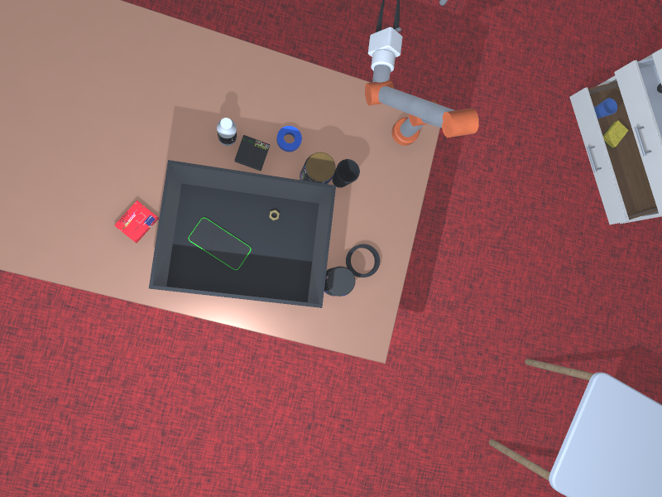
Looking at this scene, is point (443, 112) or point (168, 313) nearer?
point (443, 112)

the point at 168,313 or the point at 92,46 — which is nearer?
the point at 92,46

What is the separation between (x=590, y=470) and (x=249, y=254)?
54.46 inches

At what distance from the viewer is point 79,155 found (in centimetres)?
135.9

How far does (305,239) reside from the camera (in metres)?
1.44

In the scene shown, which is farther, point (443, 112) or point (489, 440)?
point (489, 440)

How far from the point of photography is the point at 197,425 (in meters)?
1.97

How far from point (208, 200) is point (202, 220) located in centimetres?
5.9

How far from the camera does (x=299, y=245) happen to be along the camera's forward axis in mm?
1438

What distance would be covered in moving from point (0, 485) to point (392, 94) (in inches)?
75.41

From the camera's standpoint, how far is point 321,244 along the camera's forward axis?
51.44 inches

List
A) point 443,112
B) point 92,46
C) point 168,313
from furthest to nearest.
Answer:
point 168,313 → point 92,46 → point 443,112

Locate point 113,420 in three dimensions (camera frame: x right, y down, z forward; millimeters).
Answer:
(-820, 648, 1922)

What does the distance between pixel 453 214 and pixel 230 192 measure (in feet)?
3.80

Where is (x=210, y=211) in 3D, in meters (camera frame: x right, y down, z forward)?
(-0.332, -0.101, 1.403)

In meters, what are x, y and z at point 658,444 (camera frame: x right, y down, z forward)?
(1.158, 0.693, 1.802)

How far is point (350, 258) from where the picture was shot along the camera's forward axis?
4.722 ft

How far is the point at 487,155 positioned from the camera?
7.505 ft

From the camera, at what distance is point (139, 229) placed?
1.34m

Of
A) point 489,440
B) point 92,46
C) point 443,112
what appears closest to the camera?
point 443,112

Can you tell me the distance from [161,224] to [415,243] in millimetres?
1272

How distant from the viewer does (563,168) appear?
2.35 m

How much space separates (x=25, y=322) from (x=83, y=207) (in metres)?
0.83
